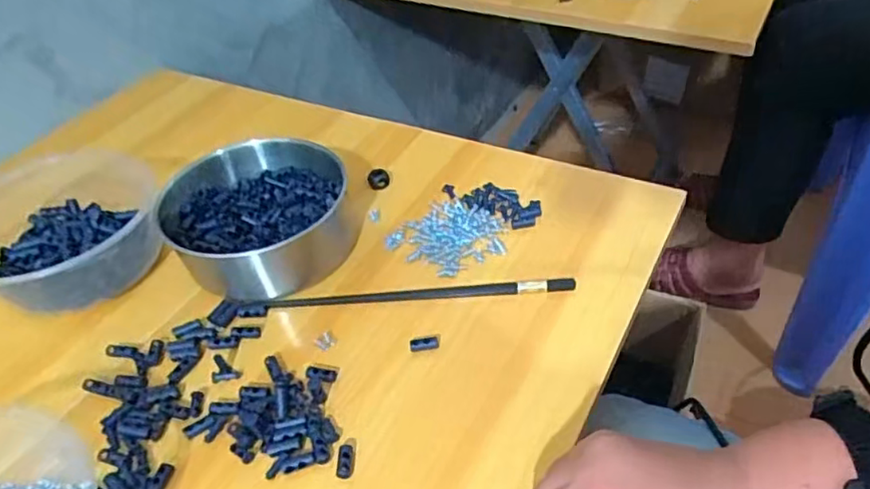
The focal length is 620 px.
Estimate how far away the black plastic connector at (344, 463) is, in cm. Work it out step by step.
Edge pixels: (347, 443), (344, 479)
Actual size across the view ≈ 2.1 cm
Size in the image = √((347 - 344)² + (479 - 443)²) = 36 px
Distance = focal length · actual size / size in the image = 620 · 2.1 / 36 = 36.2 cm
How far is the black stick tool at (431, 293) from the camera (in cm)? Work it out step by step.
Edge pixels: (247, 304), (575, 285)
Actual size across the view ≈ 22.6 cm
Size in the image = √((575 - 247)² + (304 - 285)²) = 329 px
Distance = focal length · actual size / size in the image = 620 · 22.6 / 329 = 42.6 cm
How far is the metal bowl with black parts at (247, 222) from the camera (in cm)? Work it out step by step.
Edge pixels: (157, 220), (360, 220)
Actual size across the view ≈ 14.9 cm
Size in the image = 360 - 157 = 203 px
Distance = focal length · actual size / size in the image = 620 · 14.9 / 203 = 45.5 cm
